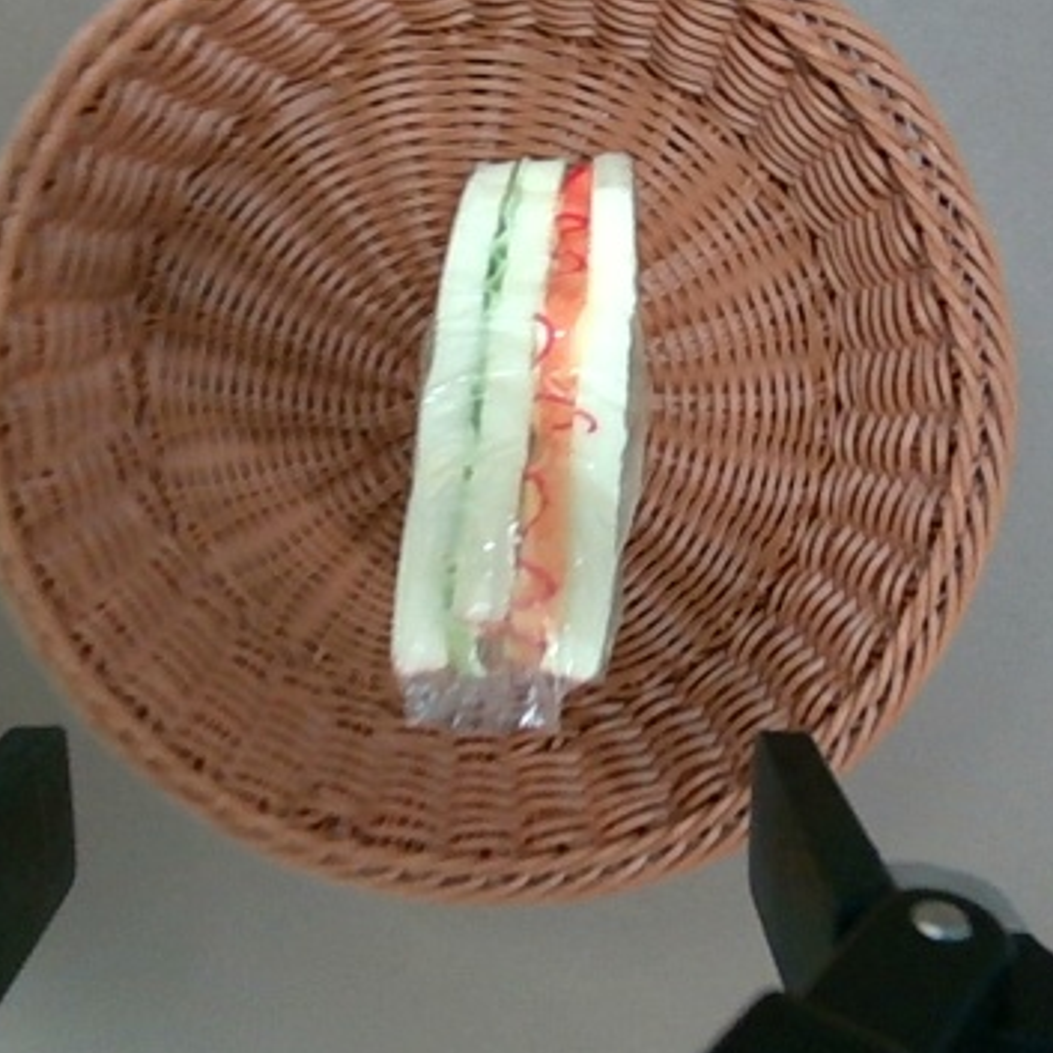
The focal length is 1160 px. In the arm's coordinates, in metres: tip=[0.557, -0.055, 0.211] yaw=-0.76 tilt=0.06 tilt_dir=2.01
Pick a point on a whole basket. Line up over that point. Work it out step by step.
Whole basket: at (216, 219)
Where the gripper would land: (473, 555)
Error right in the image ≈ -0.087 m
Error up in the image ≈ 0.074 m
Image right, in the arm's axes = (cos(yaw), sin(yaw)) = (cos(-0.76), sin(-0.76)) = (0.725, -0.689)
Image up, in the arm's axes = (-sin(yaw), cos(yaw)) = (0.689, 0.725)
Move = error right · image right + error up · image up = -0.087 · (0.725, -0.689) + 0.074 · (0.689, 0.725) = (-0.012, 0.114) m
New position = tip + move = (0.557, -0.055) + (-0.012, 0.114) = (0.545, 0.059) m
Length of the move = √((-0.012)² + 0.114²) = 0.115 m
Lined up to begin with (within 0.02 m)? 0.115 ≥ 0.02, so no
